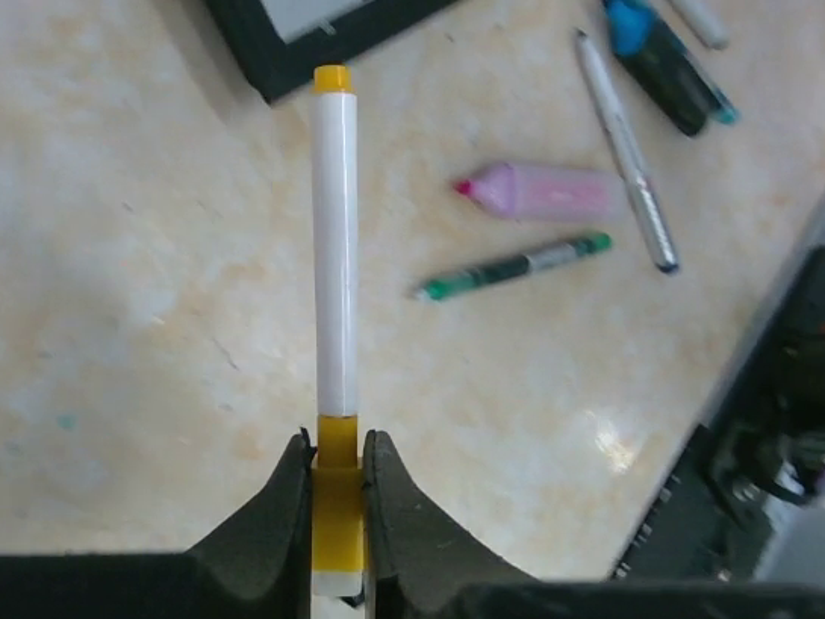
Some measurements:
Question: open gripper how much for the pink highlighter @ x=518, y=189, in m? No need to be exact.
Answer: 0.02

Question: how far away is the pink highlighter @ x=518, y=189 from the green pen @ x=557, y=253
(Unit: m) No need to be exact.
Answer: 0.04

